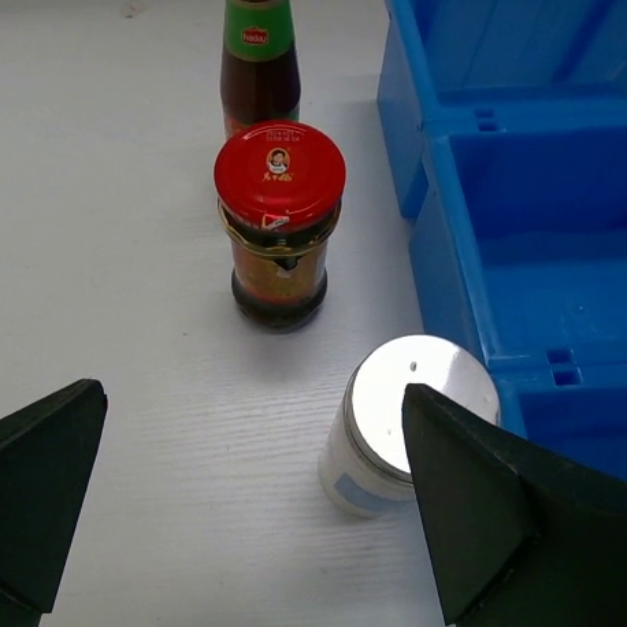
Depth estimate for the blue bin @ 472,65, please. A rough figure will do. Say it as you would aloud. Forty-four centimetres.
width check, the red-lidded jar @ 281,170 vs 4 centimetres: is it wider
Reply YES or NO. YES.
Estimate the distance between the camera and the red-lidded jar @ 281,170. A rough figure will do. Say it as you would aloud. Twenty-six centimetres.
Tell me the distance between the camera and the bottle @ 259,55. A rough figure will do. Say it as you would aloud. Thirty centimetres.
